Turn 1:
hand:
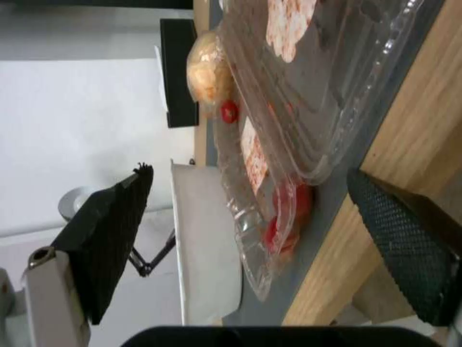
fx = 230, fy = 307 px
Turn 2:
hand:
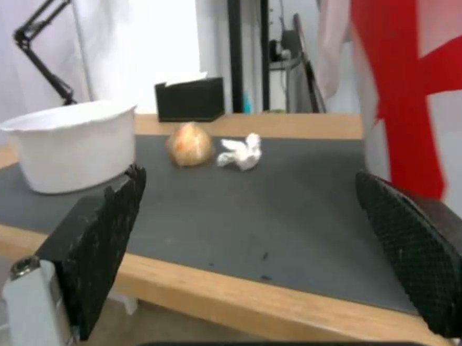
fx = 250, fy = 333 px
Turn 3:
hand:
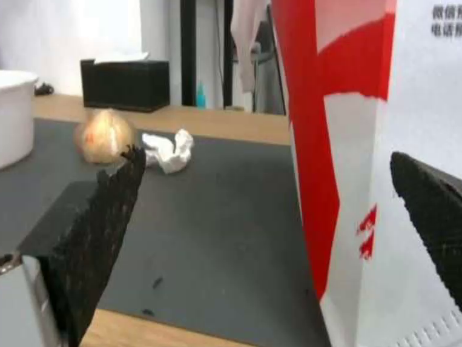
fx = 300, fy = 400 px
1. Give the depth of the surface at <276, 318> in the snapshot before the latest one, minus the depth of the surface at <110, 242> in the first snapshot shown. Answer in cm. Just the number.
13.6
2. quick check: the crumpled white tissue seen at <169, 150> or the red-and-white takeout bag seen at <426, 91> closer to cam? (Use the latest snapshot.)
red-and-white takeout bag
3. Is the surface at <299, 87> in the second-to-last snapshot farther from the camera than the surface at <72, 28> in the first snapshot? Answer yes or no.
yes
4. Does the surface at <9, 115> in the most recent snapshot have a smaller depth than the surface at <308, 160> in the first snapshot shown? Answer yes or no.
no
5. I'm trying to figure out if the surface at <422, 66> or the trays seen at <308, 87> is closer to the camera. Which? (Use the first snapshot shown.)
surface at <422, 66>
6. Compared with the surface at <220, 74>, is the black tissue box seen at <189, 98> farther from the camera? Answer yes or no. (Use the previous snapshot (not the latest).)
no
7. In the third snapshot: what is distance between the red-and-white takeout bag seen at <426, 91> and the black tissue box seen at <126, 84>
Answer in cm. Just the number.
80.0
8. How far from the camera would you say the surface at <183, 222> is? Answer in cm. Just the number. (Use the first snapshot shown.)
31.7
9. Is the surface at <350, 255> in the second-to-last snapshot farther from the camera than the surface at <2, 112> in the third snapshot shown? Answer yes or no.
no
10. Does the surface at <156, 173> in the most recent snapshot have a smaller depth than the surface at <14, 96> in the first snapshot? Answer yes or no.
yes
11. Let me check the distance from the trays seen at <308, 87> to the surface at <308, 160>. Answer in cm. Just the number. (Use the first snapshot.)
3.7
